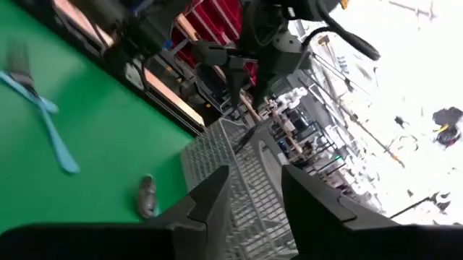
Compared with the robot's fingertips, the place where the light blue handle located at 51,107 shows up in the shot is higher.
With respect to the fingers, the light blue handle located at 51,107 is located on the left.
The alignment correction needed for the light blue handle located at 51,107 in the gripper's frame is 0.26 m left and 0.03 m down.
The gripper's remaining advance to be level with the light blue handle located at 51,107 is 0.22 m.
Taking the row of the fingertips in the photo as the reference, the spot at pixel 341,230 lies below it.
